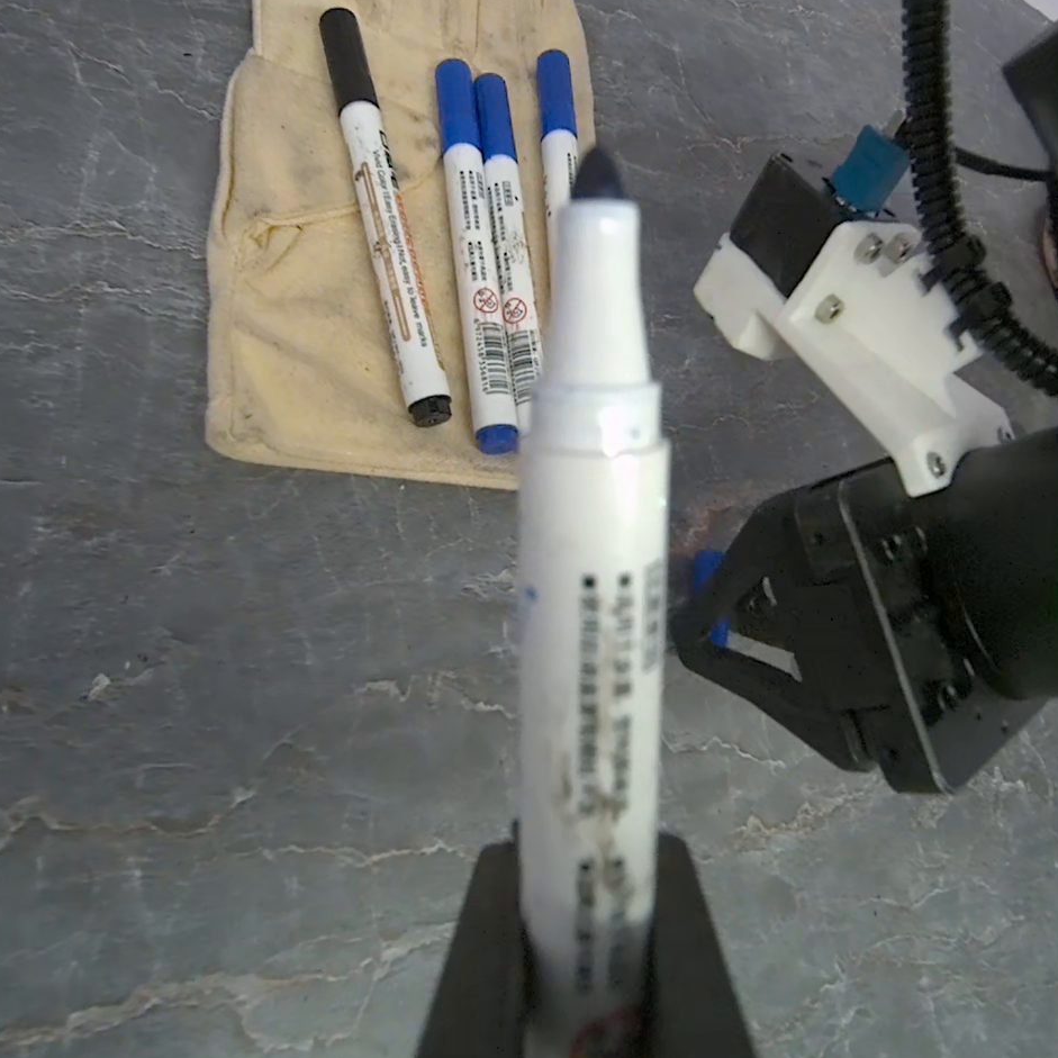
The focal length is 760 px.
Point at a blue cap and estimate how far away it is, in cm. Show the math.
Position in the image: (554, 69)
Edges: (551, 49), (559, 130)
Apparent span = sqrt((559 - 551)**2 + (130 - 49)**2) = 81 px
Real span ~ 3.2 cm
Distance = focal length * real span / apparent span = 760 * 3.2 / 81 = 30.0 cm
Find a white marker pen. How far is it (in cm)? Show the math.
Position in the image: (591, 449)
Edges: (520, 645), (662, 649)
Apparent span = sqrt((662 - 520)**2 + (649 - 645)**2) = 142 px
Real span ~ 1.2 cm
Distance = focal length * real span / apparent span = 760 * 1.2 / 142 = 6.4 cm
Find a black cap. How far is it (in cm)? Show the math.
Position in the image: (337, 27)
Edges: (335, 8), (356, 102)
Apparent span = sqrt((356 - 335)**2 + (102 - 8)**2) = 96 px
Real span ~ 3.3 cm
Distance = focal length * real span / apparent span = 760 * 3.3 / 96 = 26.1 cm
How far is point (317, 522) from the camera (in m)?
0.225
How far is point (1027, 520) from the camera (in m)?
0.158
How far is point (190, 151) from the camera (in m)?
0.243
